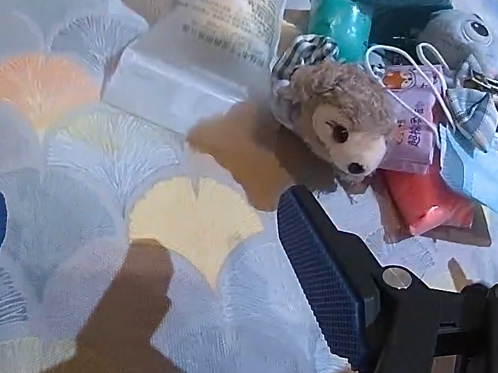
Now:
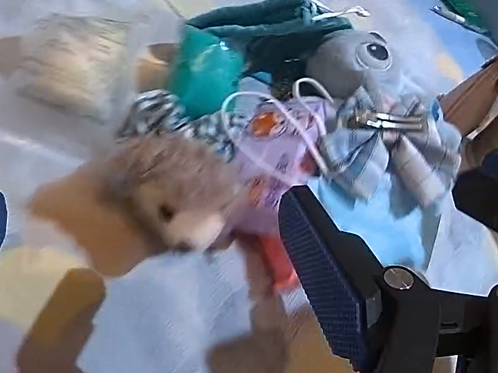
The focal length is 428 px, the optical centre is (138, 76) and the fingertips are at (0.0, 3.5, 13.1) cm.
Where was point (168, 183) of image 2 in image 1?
[347, 102]
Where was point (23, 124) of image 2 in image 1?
[183, 60]
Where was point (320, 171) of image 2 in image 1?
[447, 121]
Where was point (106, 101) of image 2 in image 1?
[264, 43]
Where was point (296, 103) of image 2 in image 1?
[421, 63]
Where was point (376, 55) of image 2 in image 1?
[479, 32]
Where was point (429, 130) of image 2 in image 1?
out of view
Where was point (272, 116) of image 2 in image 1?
[399, 74]
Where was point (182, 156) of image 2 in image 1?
[357, 80]
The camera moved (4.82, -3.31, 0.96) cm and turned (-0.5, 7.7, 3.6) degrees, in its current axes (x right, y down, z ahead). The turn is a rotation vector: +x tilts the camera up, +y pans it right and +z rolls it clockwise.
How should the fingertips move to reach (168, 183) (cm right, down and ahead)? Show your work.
Same point in image 1: (347, 102)
Lens distortion: too large to triangulate
Estimated depth ≈ 14.8 cm
Right of the camera = (x - centre x) × depth / focal length = (168 - 138) × 14.8 / 428 = 1.0 cm
Down from the camera = (y - centre y) × depth / focal length = (183 - 76) × 14.8 / 428 = 3.7 cm
From the fingertips = (right, down, depth) - fingertips = (1.0, 3.7, 14.8) - (0.0, 3.5, 13.1) = (1.0, 0.2, 1.7) cm
Is that point where the fingertips would close? no
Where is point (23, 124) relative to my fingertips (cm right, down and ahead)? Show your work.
Same point in image 1: (183, 60)
Lens distortion: small
With the camera's turn undone = (183, 60) rotated by (0.5, -7.7, -3.6) degrees = (124, 55)
Parallax in x = 124 - 23 = 101 px
Pixels from centre = 124 - 138 = -14 px
Depth = (focal length × move right - pixels from centre × move ahead) / parallax = (428 × 4.82 - (-14) × 0.96) / 101 = (2062.96 - (-13.44)) / 101 = 2076.4 / 101 = 20.6 cm
Right of the camera ≈ -5.7 cm
Down from the camera ≈ 2.3 cm
From the fingertips = (right, down, depth) - fingertips = (-5.7, 2.3, 20.6) - (0.0, 3.5, 13.1) = (-5.7, -1.2, 7.5) cm
Is that point where the fingertips would close? no
